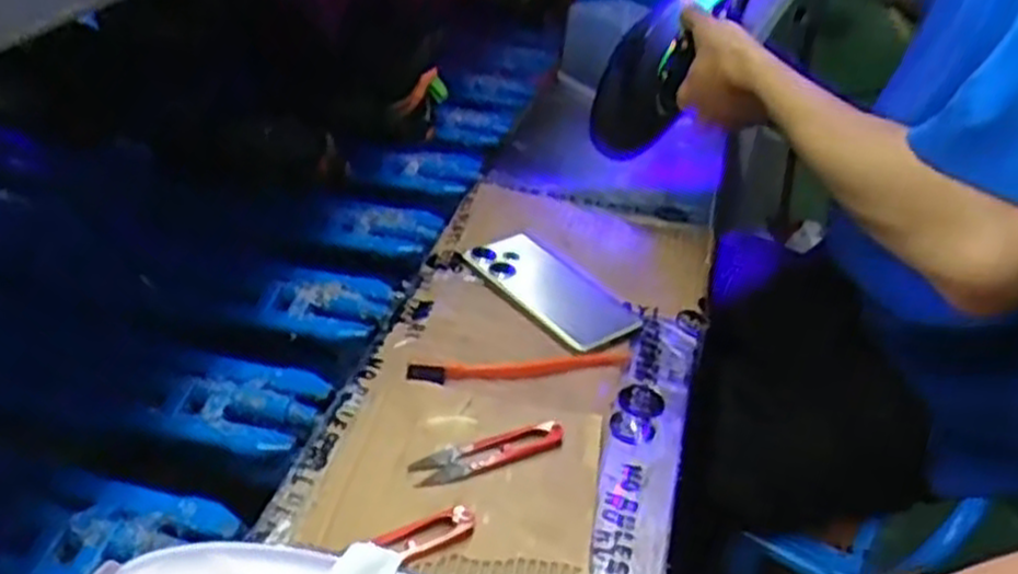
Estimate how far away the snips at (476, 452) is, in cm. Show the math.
Opposite edges: (409, 471), (562, 426)
Actual size parallel to the image plane: about 10.3 cm
Apparent size = sqrt((562 - 409)^2 + (471 - 426)^2) = 159 px
Focal length: about 870 px
Depth = focal length * actual size / apparent size = 870 * 10.3 / 159 = 56.4 cm
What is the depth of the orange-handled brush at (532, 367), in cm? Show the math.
Opposite edges: (406, 375), (629, 361)
Actual size parallel to the image plane: about 16.6 cm
Apparent size = sqrt((629 - 406)^2 + (375 - 361)^2) = 223 px
Depth = focal length * actual size / apparent size = 870 * 16.6 / 223 = 64.8 cm
